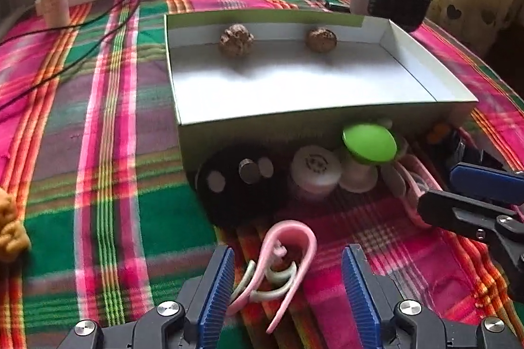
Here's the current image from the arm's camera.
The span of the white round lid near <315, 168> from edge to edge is 26 mm.
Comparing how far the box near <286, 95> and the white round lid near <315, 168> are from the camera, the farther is the box.
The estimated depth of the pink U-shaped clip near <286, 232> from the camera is 126 mm.
